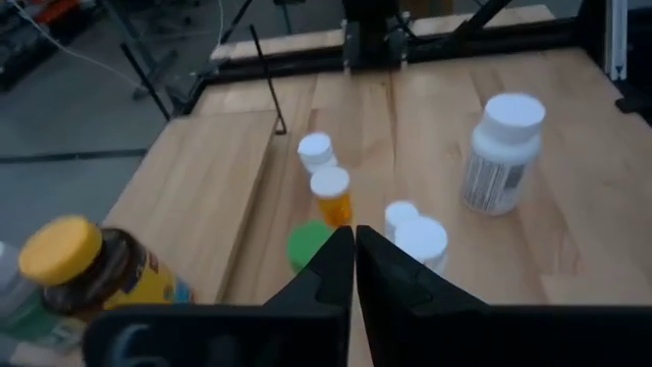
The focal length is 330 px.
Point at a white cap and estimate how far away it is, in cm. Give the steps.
Location: (331, 178)
Endpoints: (310, 182), (349, 182)
Span in pixels = 349 - 310 = 39 px
True span: about 4.6 cm
Depth = focal length * true span / span in pixels = 330 * 4.6 / 39 = 38.9 cm
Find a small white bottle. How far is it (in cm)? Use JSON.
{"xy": [505, 141], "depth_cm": 31.2}
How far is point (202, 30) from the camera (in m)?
2.994
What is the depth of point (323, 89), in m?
0.628
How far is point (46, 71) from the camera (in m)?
3.004
